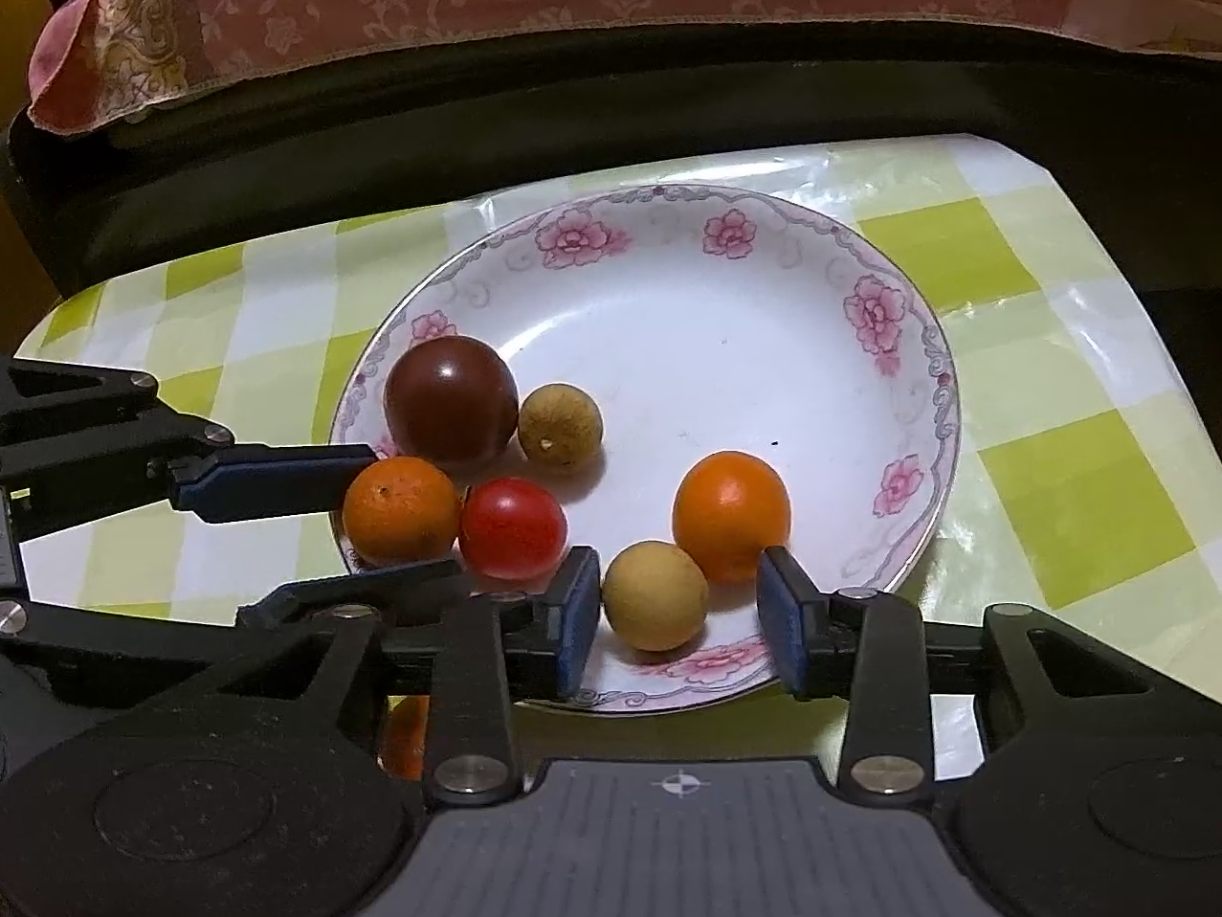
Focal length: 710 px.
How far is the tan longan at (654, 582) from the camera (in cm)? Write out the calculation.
True size ≈ 2.6 cm
Opposite edges: (650, 541), (662, 654)
Size in pixels = √((662 − 650)² + (654 − 541)²) = 114 px
Depth = focal length × true size ÷ size in pixels = 710 × 2.6 ÷ 114 = 16.2 cm
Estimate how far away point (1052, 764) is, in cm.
5.1
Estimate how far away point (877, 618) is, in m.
0.096
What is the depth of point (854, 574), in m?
0.160
